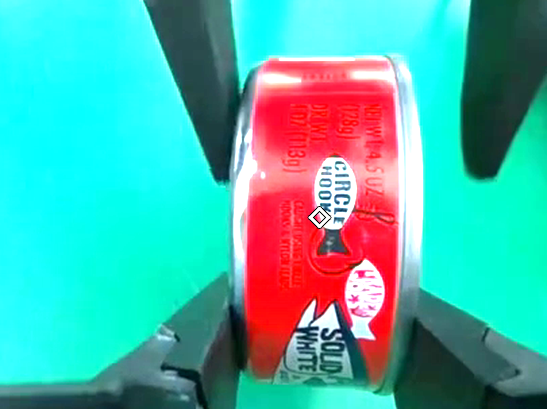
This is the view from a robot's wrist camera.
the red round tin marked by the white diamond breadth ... 3 centimetres
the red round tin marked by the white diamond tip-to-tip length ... 7 centimetres
